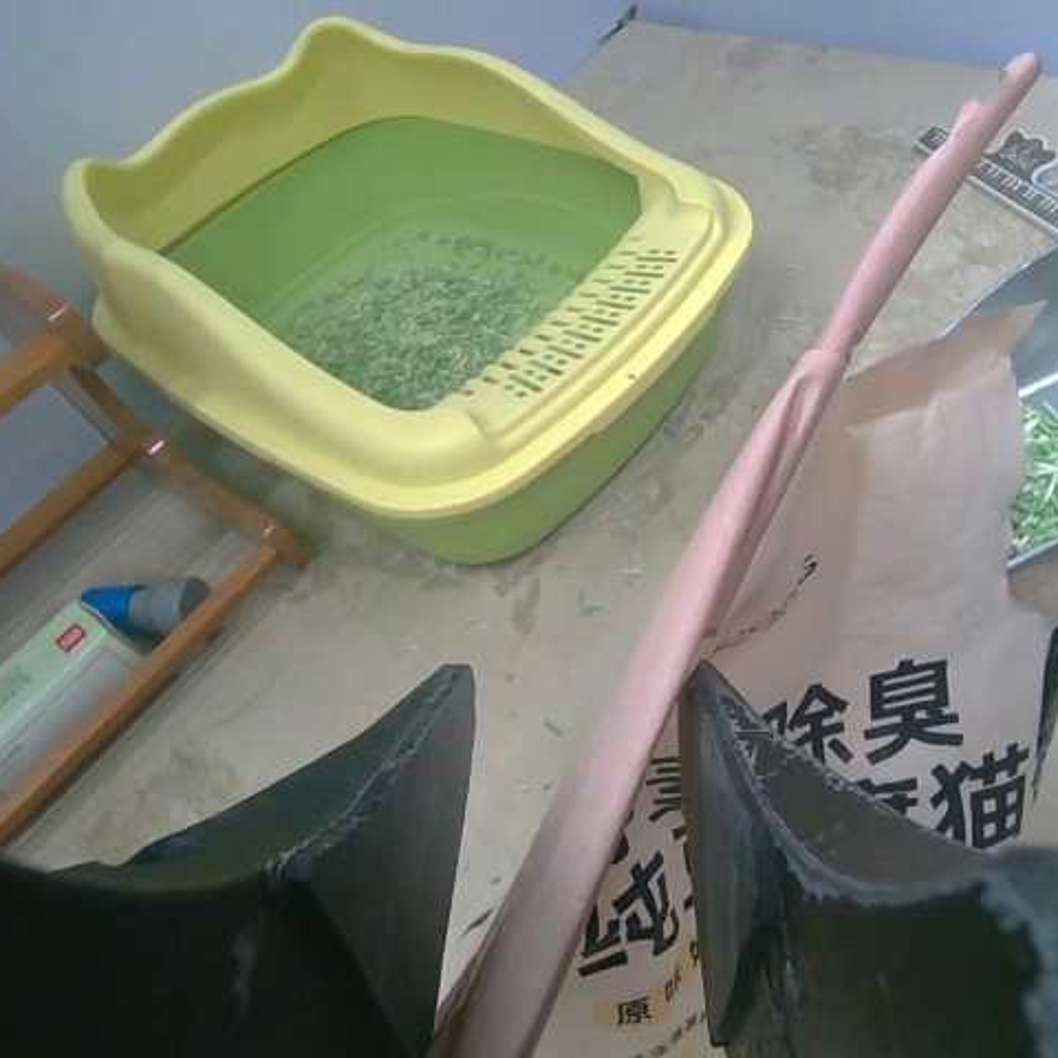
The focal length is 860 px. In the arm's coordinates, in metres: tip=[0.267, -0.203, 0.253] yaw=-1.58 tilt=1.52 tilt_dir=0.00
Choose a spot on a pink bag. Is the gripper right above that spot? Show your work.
Pink bag: pixel (554, 920)
Where the gripper would land: (717, 979)
Error right in the image ≈ 0.000 m
Error up in the image ≈ -0.041 m (as if seen from straight overhead; perspective puts the point's pixel above the landing spot)
Image right, in the arm's axes = (cos(yaw), sin(yaw)) = (cos(-1.58), sin(-1.58)) = (-0.009, -1.000)
Image up, in the arm's axes = (-sin(yaw), cos(yaw)) = (1.000, -0.009)
Move = error right × image right + error up × image up = 0.000 × (-0.009, -1.000) + (-0.041) × (1.000, -0.009) = (-0.041, 0.000) m
Target = tip + move = (0.267, -0.203) + (-0.041, 0.000) = (0.226, -0.203) m
Distance to move = √((-0.041)² + 0.000²) = 0.041 m
Lined up (within 0.02 m)? 0.041 ≥ 0.02, so no
